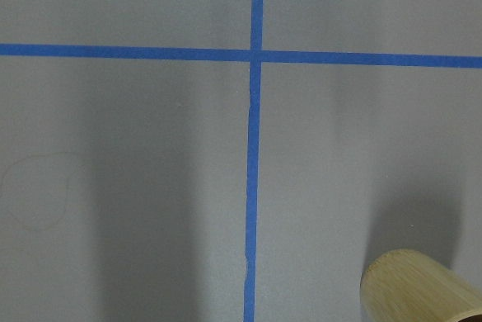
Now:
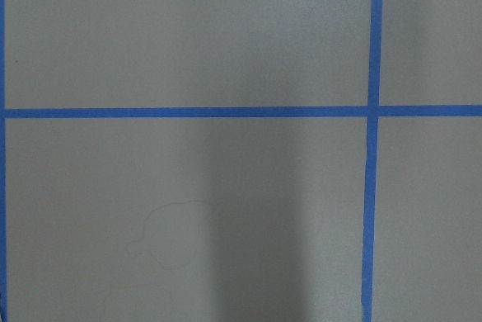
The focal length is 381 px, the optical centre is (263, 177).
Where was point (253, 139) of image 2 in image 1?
[127, 83]
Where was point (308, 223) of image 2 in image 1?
[190, 175]
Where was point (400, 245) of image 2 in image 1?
[283, 196]
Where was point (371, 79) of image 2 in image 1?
[253, 21]
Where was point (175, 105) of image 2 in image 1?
[35, 41]
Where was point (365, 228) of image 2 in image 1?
[249, 179]
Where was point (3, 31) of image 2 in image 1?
out of view
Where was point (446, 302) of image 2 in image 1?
[327, 250]
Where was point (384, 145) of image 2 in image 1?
[267, 92]
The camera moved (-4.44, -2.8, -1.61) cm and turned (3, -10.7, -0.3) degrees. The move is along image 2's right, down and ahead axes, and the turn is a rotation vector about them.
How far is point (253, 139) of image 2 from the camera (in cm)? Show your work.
Same point in image 1: (127, 83)
Lens distortion: small
Corrected for the turn = (127, 83) rotated by (-3, 10.7, 0.3) degrees = (204, 107)
Shift in x = 204 − 253 = -49 px
Pixels from centre = 204 − 263 = -59 px
Depth = (focal length × move right − pixels from centre × move ahead) ÷ shift = (381 × (-4.44) − (-59) × (-1.61)) ÷ (-49) = (-1691.64 − 94.99) ÷ (-49) = -1786.63 ÷ (-49) = 36.5 cm
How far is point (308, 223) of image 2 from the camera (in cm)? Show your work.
Same point in image 1: (190, 175)
Lens distortion: small
Corrected for the turn = (190, 175) rotated by (-3, 10.7, 0.3) degrees = (262, 195)
Shift in x = 262 − 308 = -46 px
Pixels from centre = 262 − 263 = -1 px
Depth = (focal length × move right − pixels from centre × move ahead) ÷ shift = (381 × (-4.44) − (-1) × (-1.61)) ÷ (-46) = (-1691.64 − 1.61) ÷ (-46) = -1693.25 ÷ (-46) = 36.8 cm
